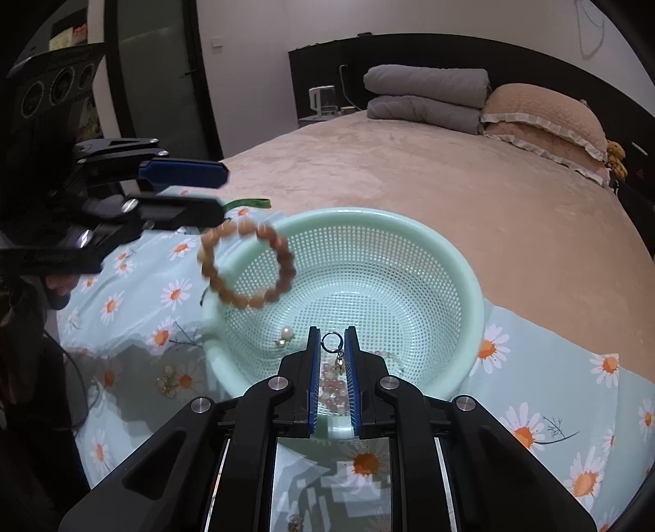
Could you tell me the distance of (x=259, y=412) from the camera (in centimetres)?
6.4

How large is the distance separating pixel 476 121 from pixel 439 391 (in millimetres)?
1219

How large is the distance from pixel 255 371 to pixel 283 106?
2.31 m

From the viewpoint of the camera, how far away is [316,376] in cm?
8.5

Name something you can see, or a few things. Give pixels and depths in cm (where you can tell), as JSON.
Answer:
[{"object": "pearl earring", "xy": [287, 332], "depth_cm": 23.6}, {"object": "pink bead bracelet", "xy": [331, 388]}, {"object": "mint green perforated basket", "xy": [470, 286], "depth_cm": 16.5}, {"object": "small silver ring charm", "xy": [333, 343]}, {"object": "brown bead bracelet", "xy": [247, 262]}]

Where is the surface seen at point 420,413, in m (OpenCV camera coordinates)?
(0.028, 0.042, 0.063)

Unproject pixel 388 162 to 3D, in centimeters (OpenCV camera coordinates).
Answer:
(14.9, -26.4, 55.3)

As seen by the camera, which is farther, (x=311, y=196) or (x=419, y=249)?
(x=311, y=196)

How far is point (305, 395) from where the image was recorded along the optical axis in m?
0.07

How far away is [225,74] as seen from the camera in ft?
4.38

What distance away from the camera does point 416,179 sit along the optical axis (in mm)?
466

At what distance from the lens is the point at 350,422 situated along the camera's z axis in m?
0.11

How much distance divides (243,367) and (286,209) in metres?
0.30

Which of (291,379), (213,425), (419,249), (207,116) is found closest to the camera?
(213,425)

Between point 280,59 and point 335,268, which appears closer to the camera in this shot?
point 335,268

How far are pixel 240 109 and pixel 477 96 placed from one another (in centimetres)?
166.1

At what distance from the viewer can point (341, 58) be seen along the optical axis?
1.38 m

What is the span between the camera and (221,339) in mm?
157
